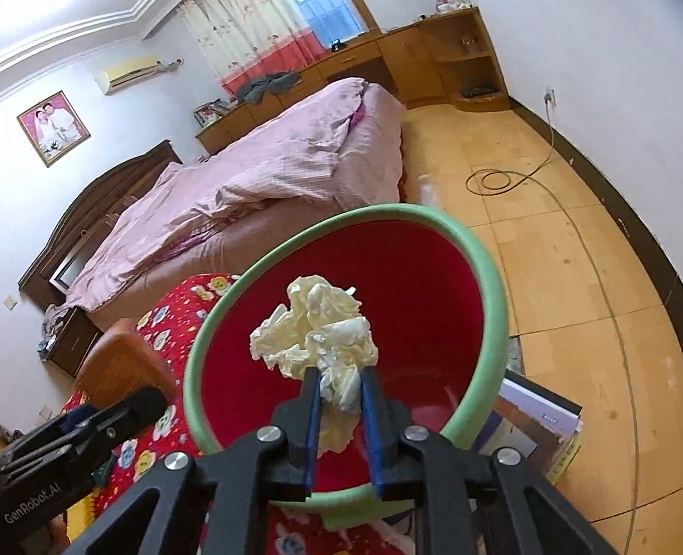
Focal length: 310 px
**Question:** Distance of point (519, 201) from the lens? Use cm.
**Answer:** 106.2 centimetres

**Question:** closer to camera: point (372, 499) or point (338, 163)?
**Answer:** point (372, 499)

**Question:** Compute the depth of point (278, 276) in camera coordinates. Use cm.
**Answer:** 30.0 centimetres

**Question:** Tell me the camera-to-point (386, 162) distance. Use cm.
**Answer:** 115.7 centimetres

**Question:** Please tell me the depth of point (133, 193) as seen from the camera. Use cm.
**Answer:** 220.9 centimetres

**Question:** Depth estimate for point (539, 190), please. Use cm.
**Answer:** 104.6 centimetres

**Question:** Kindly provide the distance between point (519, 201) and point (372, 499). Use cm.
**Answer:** 124.9 centimetres

